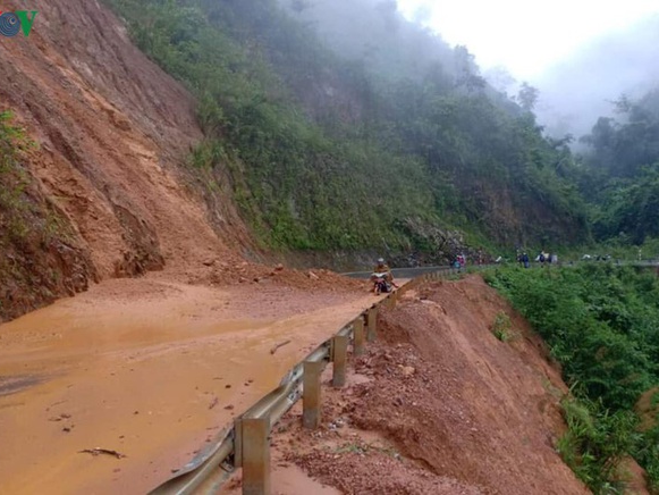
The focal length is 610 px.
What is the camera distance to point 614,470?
37.7ft

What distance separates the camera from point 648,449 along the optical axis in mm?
14784

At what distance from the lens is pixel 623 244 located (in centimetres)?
6343

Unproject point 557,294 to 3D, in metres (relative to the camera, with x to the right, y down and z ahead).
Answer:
(7.85, 1.62, 20.89)

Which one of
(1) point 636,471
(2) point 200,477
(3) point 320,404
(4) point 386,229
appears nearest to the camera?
(2) point 200,477

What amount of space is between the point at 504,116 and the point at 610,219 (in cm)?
2015

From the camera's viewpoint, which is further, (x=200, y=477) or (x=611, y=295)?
(x=611, y=295)

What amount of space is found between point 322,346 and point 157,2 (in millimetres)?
36497

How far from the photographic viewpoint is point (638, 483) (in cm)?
1271

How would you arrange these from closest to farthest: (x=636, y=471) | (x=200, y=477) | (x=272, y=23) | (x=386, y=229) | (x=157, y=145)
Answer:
(x=200, y=477)
(x=636, y=471)
(x=157, y=145)
(x=386, y=229)
(x=272, y=23)

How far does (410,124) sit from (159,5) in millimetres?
23250

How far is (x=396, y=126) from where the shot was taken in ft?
170

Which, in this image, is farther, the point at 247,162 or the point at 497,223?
the point at 497,223

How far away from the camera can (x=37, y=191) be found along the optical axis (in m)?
13.4

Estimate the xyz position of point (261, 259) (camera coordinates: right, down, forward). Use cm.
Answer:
(-283, 49, 2554)

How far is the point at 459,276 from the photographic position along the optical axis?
24.0 meters

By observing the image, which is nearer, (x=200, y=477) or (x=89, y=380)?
(x=200, y=477)

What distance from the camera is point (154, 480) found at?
4.66 meters

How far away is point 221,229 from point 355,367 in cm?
1620

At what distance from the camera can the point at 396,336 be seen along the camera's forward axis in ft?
32.6

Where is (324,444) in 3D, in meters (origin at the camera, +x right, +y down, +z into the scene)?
(-0.04, 1.70, 5.28)

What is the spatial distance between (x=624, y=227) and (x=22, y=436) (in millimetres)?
71227

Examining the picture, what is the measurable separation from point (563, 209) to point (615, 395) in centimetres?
4405
